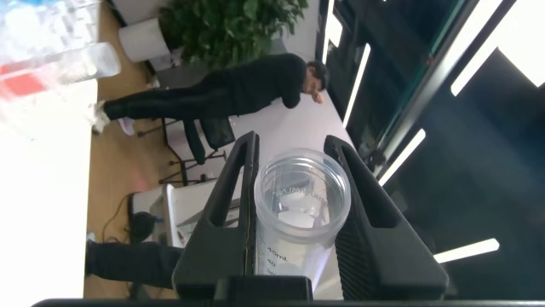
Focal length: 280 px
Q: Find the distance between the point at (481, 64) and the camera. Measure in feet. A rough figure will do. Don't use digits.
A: Ten feet
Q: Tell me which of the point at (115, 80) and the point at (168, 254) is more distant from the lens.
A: The point at (115, 80)
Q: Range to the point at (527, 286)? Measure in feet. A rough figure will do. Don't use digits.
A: Ten feet
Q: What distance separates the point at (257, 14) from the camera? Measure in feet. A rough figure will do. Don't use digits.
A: Nine feet
